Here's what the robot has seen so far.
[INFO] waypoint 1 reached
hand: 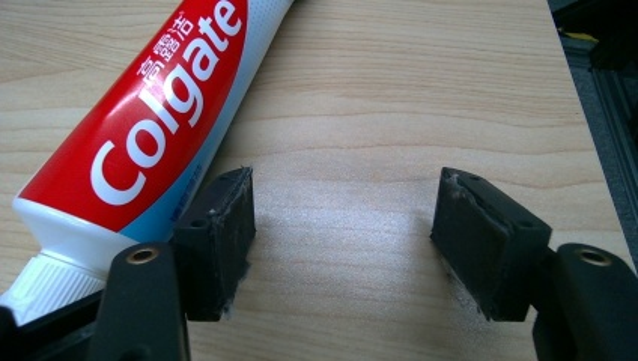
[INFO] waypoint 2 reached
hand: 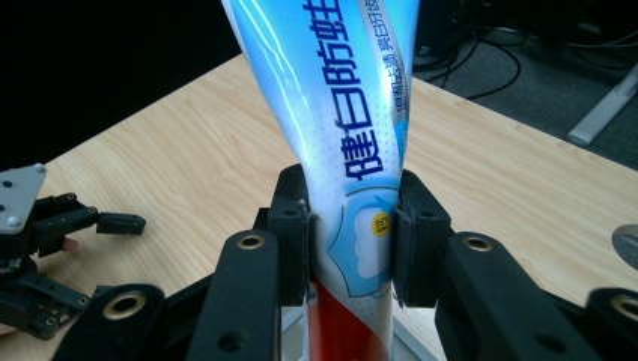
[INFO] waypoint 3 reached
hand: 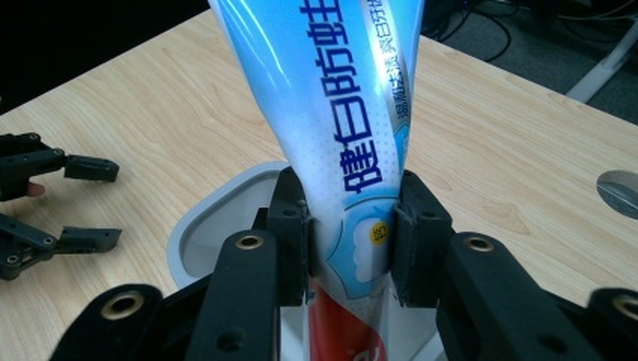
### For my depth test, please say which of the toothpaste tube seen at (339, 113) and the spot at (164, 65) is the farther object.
spot at (164, 65)

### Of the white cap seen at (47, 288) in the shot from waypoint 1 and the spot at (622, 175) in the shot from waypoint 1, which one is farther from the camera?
spot at (622, 175) in the shot from waypoint 1

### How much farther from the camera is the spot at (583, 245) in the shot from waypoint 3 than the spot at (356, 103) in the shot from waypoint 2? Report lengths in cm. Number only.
16.3

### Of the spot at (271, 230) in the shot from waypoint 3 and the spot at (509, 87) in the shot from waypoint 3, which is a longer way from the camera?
spot at (509, 87) in the shot from waypoint 3

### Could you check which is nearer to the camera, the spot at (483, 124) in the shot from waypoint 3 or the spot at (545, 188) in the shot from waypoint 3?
spot at (545, 188) in the shot from waypoint 3

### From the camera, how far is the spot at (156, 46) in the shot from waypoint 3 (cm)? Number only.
42.8

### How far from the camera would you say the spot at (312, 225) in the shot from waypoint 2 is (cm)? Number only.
8.5

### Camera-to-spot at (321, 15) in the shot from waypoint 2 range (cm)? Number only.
8.2

